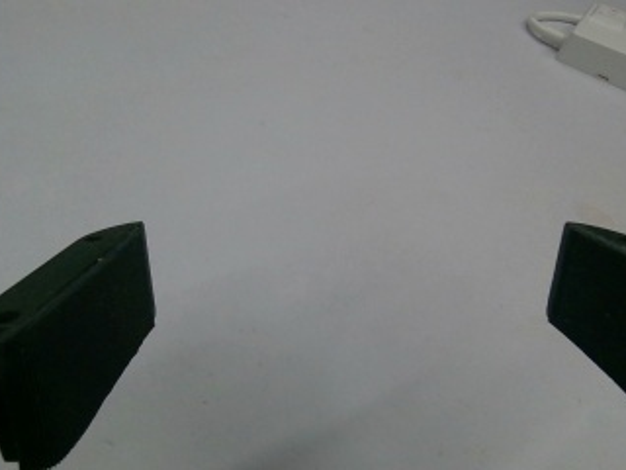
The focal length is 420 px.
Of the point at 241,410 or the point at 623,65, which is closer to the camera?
the point at 241,410

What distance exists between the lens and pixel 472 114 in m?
0.271

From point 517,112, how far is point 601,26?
0.485 ft

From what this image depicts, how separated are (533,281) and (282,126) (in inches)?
5.83

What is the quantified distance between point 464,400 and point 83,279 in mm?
133

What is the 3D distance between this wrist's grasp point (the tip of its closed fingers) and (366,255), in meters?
0.073

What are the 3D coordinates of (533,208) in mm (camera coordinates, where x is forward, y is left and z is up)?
(222, -117, 14)

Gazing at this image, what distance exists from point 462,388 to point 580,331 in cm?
7.4

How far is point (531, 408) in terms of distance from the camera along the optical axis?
0.151m

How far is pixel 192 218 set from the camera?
0.601 feet

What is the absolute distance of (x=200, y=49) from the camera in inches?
10.61

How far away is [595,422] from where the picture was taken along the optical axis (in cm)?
15.2

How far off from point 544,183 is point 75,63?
10.83 inches

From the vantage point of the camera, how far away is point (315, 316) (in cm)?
16.2

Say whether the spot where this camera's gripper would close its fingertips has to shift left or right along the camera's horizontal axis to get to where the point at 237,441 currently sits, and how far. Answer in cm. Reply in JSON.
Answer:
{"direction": "left", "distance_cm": 3.6}

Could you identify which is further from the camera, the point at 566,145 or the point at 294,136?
the point at 566,145

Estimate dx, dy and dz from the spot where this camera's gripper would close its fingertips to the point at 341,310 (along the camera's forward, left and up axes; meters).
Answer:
(0.053, 0.002, -0.023)

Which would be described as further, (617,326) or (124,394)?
(124,394)

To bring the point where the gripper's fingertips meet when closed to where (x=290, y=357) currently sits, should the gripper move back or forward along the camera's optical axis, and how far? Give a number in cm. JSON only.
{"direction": "forward", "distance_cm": 3.8}

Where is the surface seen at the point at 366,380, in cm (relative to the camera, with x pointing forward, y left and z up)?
(14.9, -1.9, -5.1)

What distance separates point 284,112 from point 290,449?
17.5 cm

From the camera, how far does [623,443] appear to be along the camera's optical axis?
148mm

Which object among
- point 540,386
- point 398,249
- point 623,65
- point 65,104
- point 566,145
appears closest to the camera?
point 540,386

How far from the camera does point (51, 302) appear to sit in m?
0.062

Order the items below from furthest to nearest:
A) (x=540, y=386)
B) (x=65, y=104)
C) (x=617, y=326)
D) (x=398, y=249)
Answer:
(x=65, y=104), (x=398, y=249), (x=540, y=386), (x=617, y=326)

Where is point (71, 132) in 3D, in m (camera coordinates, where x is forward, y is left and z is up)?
(0.205, 0.116, 0.050)

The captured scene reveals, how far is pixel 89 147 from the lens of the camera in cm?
20.1
